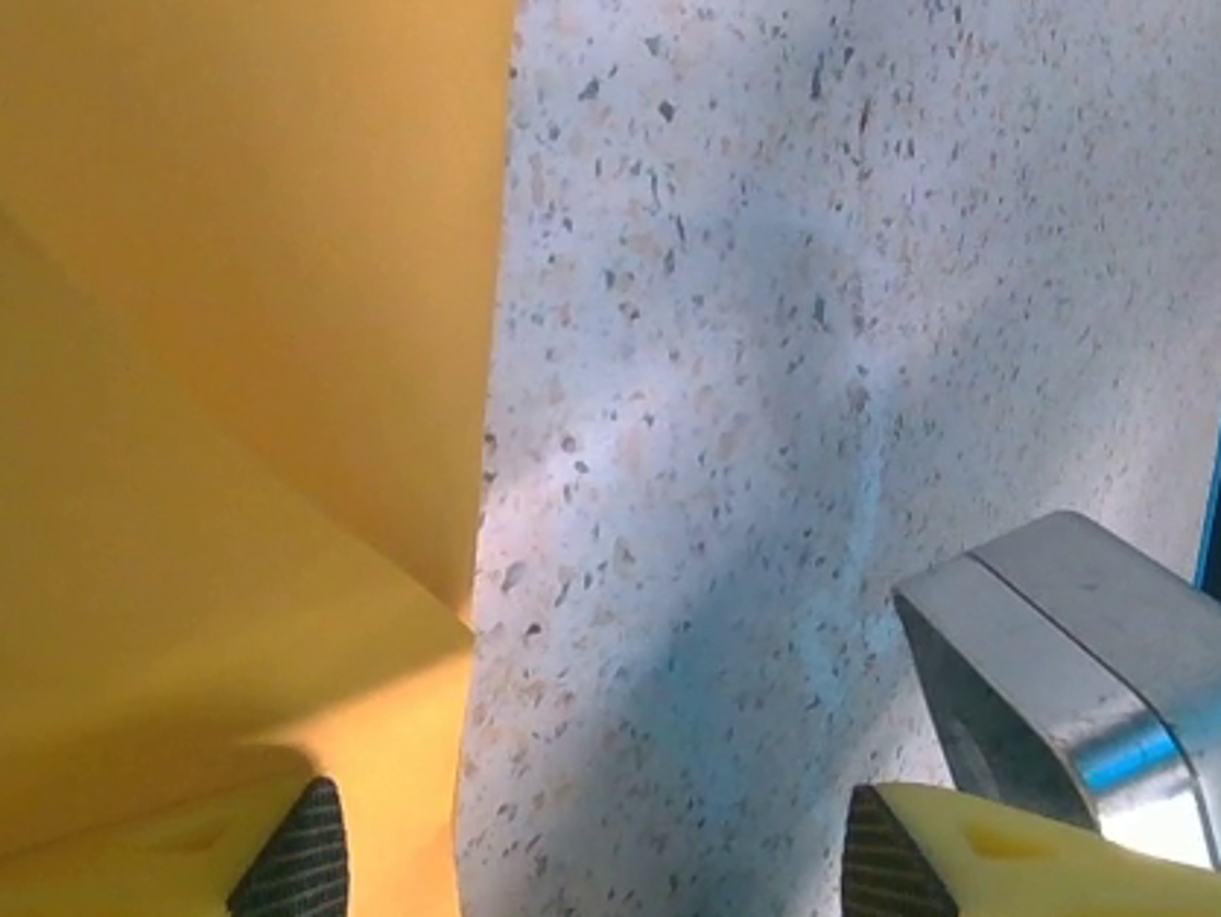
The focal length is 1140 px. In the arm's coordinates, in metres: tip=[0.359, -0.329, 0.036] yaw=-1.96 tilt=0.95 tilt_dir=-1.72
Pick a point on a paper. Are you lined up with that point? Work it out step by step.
Paper: at (18, 392)
Going straight down, the gripper lands at: (420, 756)
Gap right in the picture: about -0.032 m
Gap up in the picture: about 0.041 m
Picture right, in the arm's axes = (cos(yaw), sin(yaw)) = (cos(-1.96), sin(-1.96)) = (-0.379, -0.925)
Picture up, in the arm's axes = (-sin(yaw), cos(yaw)) = (0.925, -0.379)
Move = gap right * picture right + gap up * picture up = -0.032 * (-0.379, -0.925) + 0.041 * (0.925, -0.379) = (0.050, 0.014) m
New position = tip + move = (0.359, -0.329) + (0.050, 0.014) = (0.409, -0.315) m
Distance to move = sqrt(0.050^2 + 0.014^2) = 0.052 m
Lined up (within 0.02 m)? 0.052 >= 0.02, so no
